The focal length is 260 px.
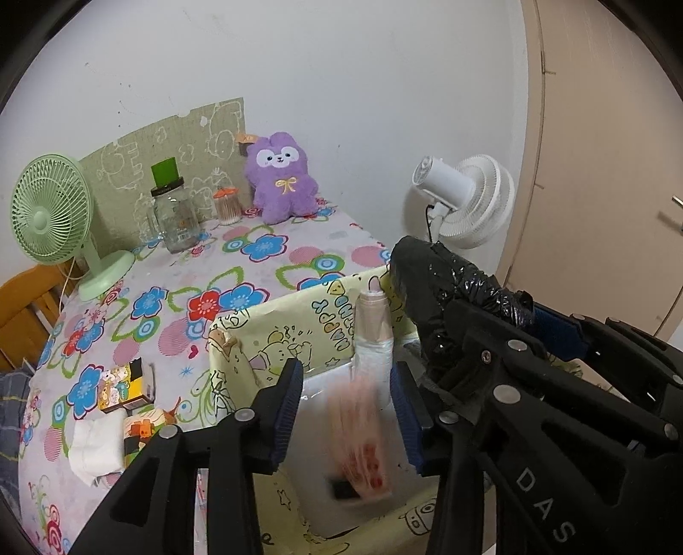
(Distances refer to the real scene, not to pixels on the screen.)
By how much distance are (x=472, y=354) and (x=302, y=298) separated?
113mm

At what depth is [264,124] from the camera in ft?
1.603

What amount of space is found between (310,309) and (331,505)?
139 millimetres

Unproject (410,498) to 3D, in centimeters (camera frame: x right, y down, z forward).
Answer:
(4.5, 13.7, 13.8)

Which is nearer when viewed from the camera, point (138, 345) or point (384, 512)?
point (384, 512)

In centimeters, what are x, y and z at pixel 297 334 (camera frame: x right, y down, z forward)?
(-3.3, 2.5, 18.2)

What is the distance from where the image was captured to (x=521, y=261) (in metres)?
1.004

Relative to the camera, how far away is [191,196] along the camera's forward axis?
51.3 cm

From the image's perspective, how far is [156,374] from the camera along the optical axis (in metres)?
0.232

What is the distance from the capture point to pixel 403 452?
0.168m

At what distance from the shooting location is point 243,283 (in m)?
0.350

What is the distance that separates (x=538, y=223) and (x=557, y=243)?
0.120 meters

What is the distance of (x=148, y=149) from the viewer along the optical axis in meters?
0.394

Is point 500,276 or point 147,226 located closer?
point 147,226

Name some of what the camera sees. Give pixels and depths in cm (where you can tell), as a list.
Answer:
- flowered tablecloth [256,256]: 40.5 cm
- yellow cartoon-print storage box [273,337]: 17.5 cm
- purple plush [282,183]: 47.2 cm
- white roll [374,337]: 17.9 cm
- green fan [51,213]
- glass jar [173,213]

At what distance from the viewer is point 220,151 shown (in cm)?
48.5

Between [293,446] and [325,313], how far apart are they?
0.346 feet
